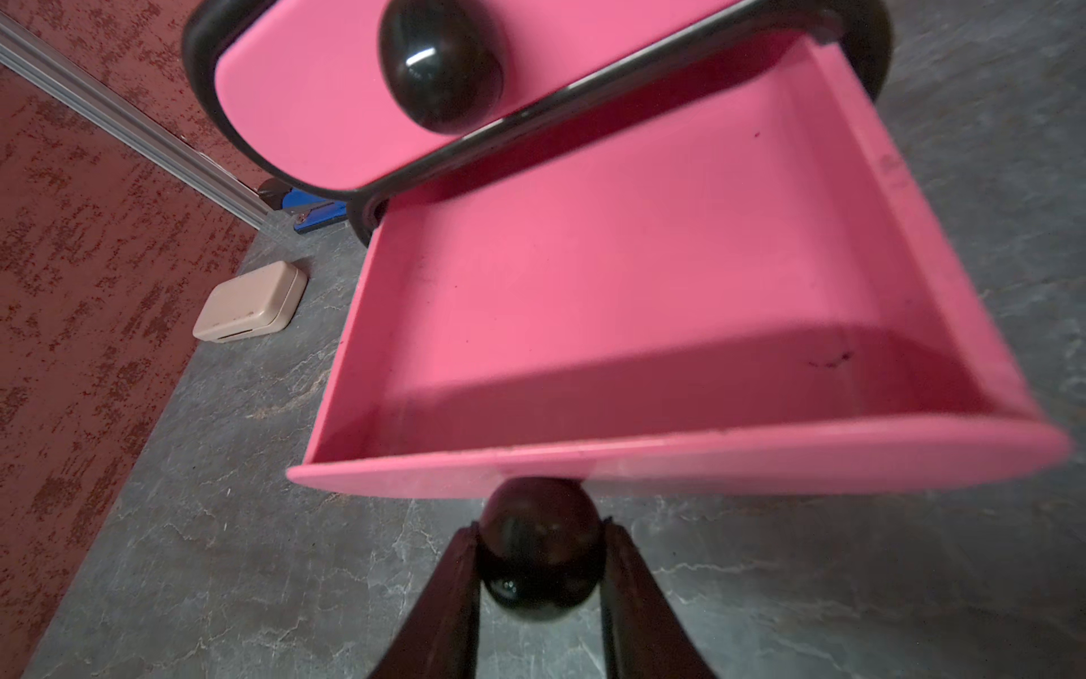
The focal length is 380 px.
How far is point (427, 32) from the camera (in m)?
0.084
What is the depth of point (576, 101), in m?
0.110
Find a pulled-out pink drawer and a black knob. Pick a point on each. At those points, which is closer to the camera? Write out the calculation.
Pulled-out pink drawer: at (692, 307), depth ≈ 11.9 cm
Black knob: at (439, 43), depth ≈ 8.4 cm
Comparison: 8.4 < 11.9
Closer to the camera: black knob
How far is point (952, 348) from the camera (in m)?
0.065
